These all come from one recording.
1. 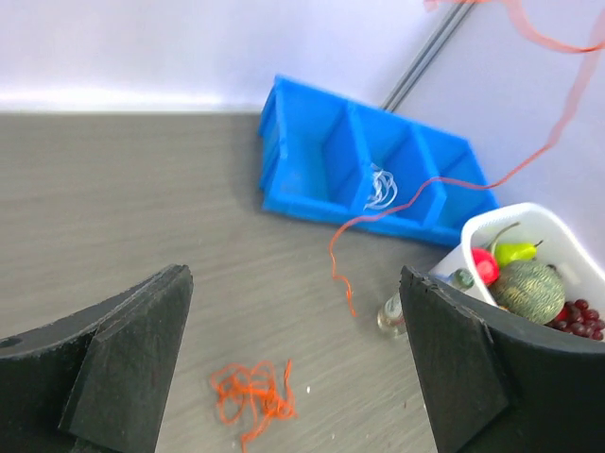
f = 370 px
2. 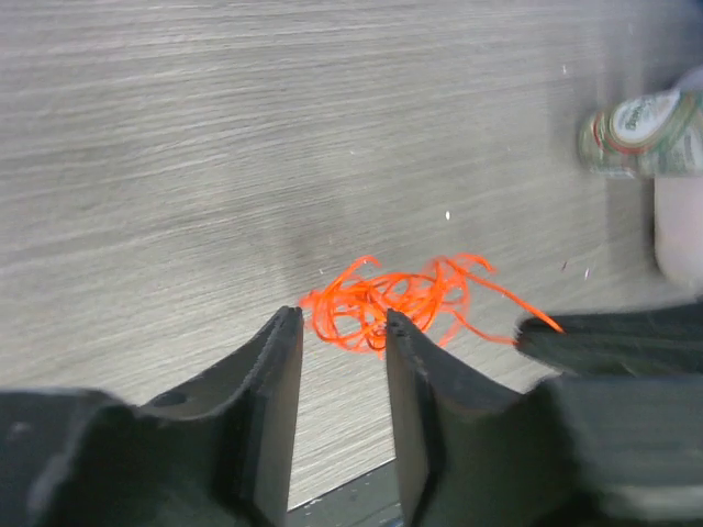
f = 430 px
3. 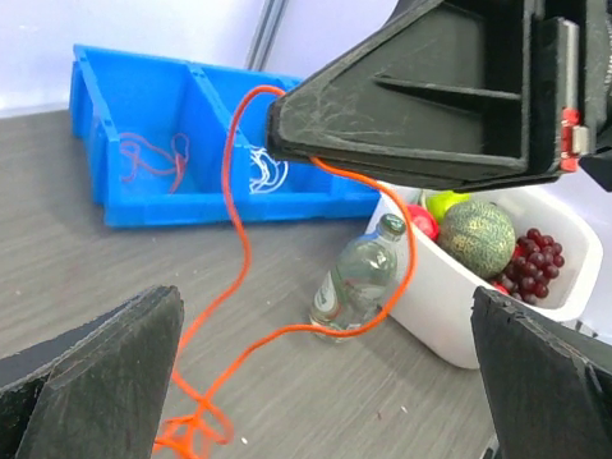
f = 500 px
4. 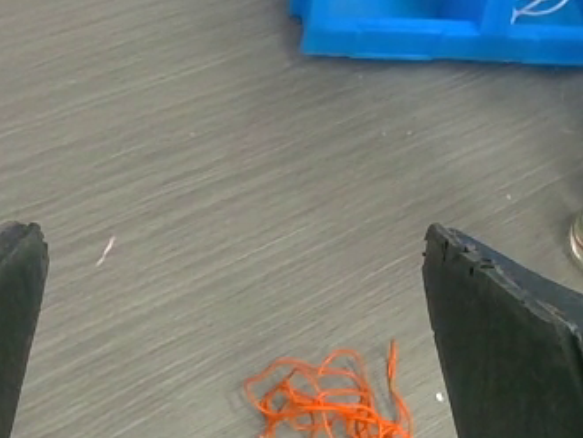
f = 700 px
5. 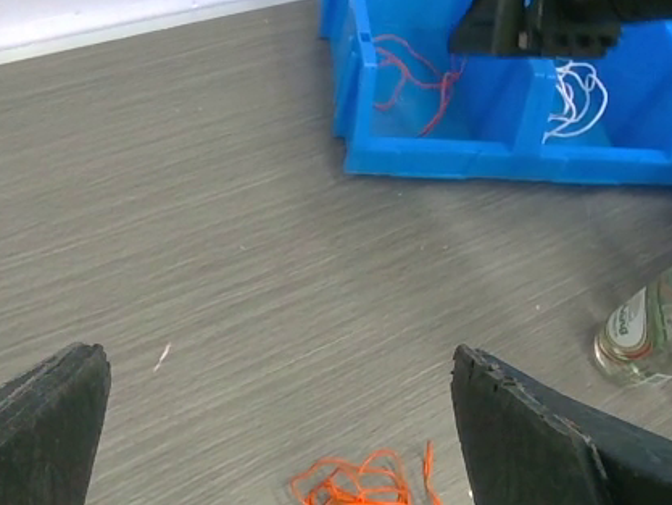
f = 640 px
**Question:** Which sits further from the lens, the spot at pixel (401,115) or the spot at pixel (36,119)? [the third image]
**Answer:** The spot at pixel (36,119).

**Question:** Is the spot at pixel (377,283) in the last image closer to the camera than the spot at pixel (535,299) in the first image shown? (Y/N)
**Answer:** Y.

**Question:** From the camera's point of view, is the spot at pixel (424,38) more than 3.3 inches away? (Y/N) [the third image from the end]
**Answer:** Y.

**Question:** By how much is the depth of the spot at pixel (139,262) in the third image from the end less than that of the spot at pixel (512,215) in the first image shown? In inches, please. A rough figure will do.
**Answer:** 4 inches.

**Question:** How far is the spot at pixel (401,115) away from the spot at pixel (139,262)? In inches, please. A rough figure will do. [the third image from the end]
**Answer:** About 18 inches.

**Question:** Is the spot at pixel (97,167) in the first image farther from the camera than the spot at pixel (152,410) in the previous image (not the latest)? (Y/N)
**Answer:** Y.

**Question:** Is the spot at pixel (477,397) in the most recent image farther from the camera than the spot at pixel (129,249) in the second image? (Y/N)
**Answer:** N.

